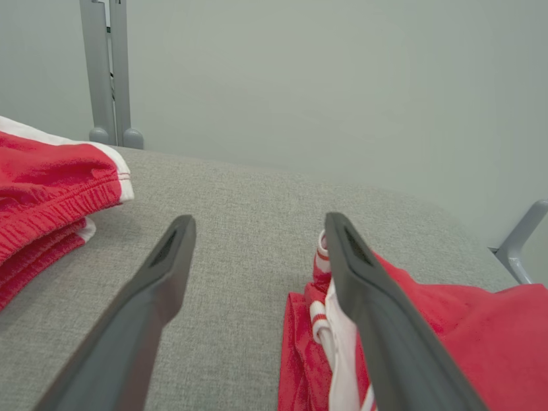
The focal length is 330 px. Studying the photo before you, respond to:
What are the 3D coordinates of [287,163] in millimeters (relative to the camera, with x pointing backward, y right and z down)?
(-702, 28, -89)

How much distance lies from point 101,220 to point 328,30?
0.50m

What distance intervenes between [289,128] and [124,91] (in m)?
0.33

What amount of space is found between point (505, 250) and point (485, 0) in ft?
1.95

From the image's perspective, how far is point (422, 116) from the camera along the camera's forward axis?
652 millimetres

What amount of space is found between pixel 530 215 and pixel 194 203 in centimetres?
84.1

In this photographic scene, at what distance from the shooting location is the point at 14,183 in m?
0.17

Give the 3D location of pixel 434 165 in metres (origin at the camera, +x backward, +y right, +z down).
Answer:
(-0.715, 0.339, -0.085)

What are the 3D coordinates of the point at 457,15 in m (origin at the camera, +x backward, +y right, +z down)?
(-0.549, 0.306, -0.317)

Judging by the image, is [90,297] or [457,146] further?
[457,146]

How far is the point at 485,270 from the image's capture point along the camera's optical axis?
309 mm

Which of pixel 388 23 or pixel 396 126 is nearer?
pixel 388 23

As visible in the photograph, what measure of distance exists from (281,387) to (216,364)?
35mm

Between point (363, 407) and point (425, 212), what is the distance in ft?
0.96

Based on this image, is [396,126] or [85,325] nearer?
[85,325]

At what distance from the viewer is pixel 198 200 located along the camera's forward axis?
0.28 metres

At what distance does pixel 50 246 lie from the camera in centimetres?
18.5

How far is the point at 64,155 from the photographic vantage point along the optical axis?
0.19m

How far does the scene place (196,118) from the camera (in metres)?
0.64

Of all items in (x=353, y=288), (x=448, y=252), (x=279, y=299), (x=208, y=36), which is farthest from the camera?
(x=208, y=36)

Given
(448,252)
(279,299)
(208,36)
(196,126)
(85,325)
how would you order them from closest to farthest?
(85,325) < (279,299) < (448,252) < (208,36) < (196,126)

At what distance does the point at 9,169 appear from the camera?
0.590 feet

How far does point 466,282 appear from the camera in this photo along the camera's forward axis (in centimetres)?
28.2
